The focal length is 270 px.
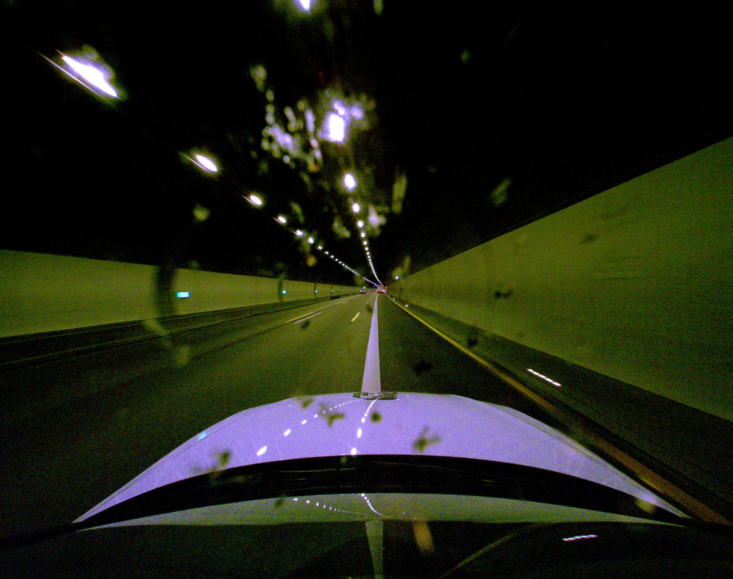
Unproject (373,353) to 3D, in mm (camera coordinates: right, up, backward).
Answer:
(58, -1570, -6665)

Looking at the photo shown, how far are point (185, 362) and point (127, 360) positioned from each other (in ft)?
4.89

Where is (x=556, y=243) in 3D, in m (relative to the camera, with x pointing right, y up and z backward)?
(3.95, 0.94, -5.84)

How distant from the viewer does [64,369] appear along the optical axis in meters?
5.31

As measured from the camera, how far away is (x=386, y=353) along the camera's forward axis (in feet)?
21.9

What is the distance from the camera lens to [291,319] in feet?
47.2

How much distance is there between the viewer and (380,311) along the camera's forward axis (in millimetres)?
19702

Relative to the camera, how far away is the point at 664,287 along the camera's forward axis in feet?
12.2

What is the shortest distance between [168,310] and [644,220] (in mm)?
20887

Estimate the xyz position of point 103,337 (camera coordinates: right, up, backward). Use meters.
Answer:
(-7.23, -1.31, -7.39)

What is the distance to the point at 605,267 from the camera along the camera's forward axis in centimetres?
468

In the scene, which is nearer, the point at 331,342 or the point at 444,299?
the point at 331,342

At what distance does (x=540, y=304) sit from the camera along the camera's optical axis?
6.47 meters

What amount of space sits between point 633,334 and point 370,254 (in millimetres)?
42014

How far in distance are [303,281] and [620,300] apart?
45.2m

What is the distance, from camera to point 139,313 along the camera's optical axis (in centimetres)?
1465

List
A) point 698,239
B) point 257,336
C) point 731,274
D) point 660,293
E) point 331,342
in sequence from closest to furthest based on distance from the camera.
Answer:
point 731,274
point 698,239
point 660,293
point 331,342
point 257,336

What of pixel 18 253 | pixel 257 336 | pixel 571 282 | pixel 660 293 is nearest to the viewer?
pixel 660 293

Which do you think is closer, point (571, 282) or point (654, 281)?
point (654, 281)

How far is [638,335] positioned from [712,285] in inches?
42.9

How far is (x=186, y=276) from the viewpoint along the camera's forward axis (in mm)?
18520

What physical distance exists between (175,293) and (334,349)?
15686mm

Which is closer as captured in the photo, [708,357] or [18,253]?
[708,357]
